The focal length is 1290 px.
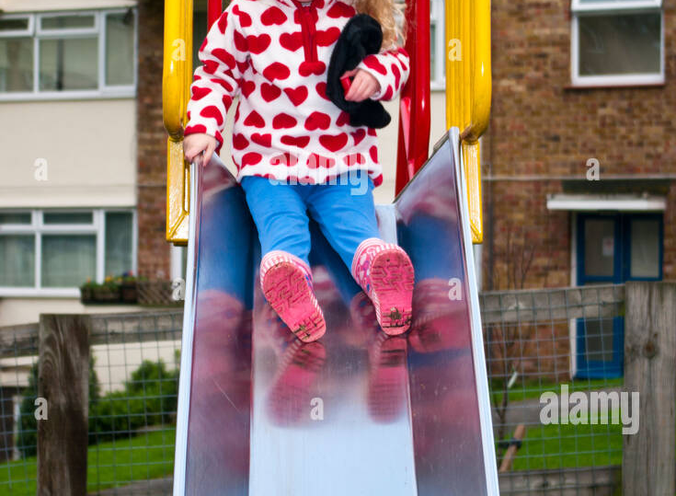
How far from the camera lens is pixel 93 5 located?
16562mm

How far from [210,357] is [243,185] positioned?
30.0 inches

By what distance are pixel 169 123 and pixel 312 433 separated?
112 centimetres

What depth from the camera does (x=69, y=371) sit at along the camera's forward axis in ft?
15.8

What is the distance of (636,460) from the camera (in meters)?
4.83

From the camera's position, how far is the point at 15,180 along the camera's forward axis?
1689 cm

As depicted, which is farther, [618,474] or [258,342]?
[618,474]

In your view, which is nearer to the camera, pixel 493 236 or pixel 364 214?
pixel 364 214

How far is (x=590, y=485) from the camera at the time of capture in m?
4.94

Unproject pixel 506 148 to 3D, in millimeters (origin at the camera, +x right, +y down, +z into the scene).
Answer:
(1992, -1177, 15287)

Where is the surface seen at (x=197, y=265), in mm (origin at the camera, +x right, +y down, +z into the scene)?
(-426, 53, 3903)

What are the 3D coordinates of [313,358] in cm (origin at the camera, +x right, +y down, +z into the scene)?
(-7, 32, 377)

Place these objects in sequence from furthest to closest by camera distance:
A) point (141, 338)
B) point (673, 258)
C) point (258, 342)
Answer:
point (673, 258) → point (141, 338) → point (258, 342)

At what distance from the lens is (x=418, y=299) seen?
3.90 metres

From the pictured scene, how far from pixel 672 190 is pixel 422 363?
38.7 ft

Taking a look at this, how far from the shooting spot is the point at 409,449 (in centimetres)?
354

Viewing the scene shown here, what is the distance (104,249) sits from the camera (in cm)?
1687

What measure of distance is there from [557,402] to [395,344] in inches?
81.1

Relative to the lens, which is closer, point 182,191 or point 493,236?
point 182,191

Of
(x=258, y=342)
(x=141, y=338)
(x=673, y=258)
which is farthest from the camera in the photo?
(x=673, y=258)

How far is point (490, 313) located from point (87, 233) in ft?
41.3

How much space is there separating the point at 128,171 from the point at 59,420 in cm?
1196

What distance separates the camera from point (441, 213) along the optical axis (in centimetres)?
406
